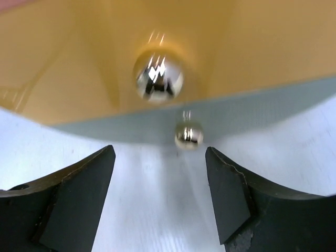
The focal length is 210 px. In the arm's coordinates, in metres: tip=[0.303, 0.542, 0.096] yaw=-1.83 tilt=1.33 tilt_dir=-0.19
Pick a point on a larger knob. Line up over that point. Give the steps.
Larger knob: at (157, 76)
Spot straight below the gripper: (179, 172)
Error right in the picture ≈ 0.021 m (measured in the arm's xy plane; from this camera angle, the point appears left of the landing spot)
Error up in the picture ≈ 0.012 m
Picture right, in the arm's axes = (cos(yaw), sin(yaw)) = (cos(-1.83), sin(-1.83)) = (-0.256, -0.967)
Picture up, in the arm's axes = (-sin(yaw), cos(yaw)) = (0.967, -0.256)
Move = error right × picture right + error up × picture up = 0.021 × (-0.256, -0.967) + 0.012 × (0.967, -0.256) = (0.006, -0.023) m
New position = tip + move = (0.303, 0.542) + (0.006, -0.023) = (0.309, 0.519) m
Length of the move = √(0.006² + (-0.023)²) = 0.024 m
Lined up already (within 0.02 m)? 0.024 ≥ 0.02, so no
